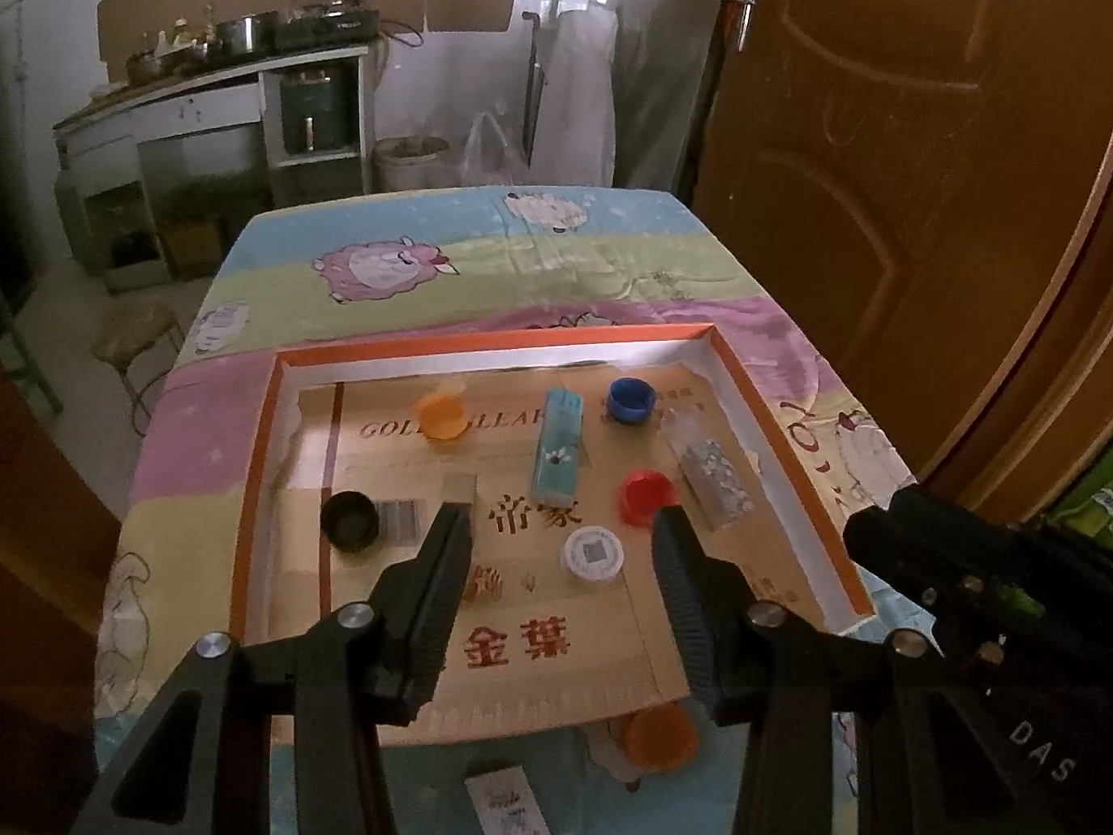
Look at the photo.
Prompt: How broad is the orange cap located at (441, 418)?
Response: 0.032 metres

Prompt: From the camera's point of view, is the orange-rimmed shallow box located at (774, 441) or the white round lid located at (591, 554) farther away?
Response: The orange-rimmed shallow box

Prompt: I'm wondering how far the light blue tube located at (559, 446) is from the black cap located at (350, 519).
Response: 0.119 metres

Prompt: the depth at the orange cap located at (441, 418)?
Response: 0.284 metres

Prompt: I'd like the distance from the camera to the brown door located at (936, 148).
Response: 0.446 metres

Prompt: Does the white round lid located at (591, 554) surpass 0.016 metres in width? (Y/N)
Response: Y

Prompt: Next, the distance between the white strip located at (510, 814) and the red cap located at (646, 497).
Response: 0.172 metres

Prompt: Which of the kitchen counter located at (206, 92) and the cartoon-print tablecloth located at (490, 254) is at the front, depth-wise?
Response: The cartoon-print tablecloth

